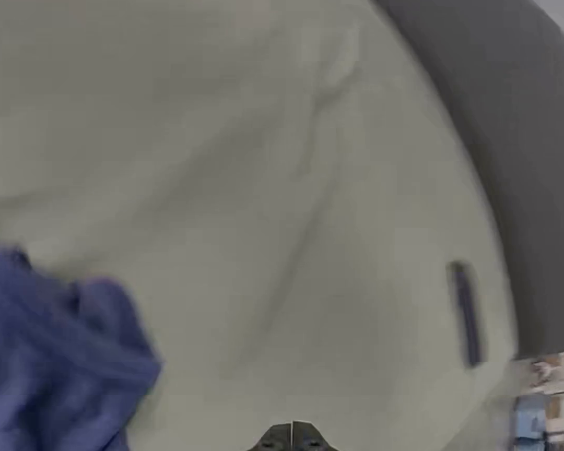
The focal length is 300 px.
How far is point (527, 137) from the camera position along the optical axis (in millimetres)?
604

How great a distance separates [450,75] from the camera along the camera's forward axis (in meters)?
0.78

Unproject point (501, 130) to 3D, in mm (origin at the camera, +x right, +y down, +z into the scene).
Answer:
(590, -300, 662)

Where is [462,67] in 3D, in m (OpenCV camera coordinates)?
(0.538, -0.525, 0.748)

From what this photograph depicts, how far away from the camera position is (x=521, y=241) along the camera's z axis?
606 mm

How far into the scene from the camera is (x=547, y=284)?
0.54 meters

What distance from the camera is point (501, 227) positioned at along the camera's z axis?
0.65 meters

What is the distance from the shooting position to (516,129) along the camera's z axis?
628mm

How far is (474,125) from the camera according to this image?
72.2 centimetres

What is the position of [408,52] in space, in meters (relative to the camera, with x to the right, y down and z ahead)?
(0.428, -0.636, 0.899)

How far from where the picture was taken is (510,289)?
2.006ft

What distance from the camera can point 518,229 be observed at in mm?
615

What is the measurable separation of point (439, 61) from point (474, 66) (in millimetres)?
123
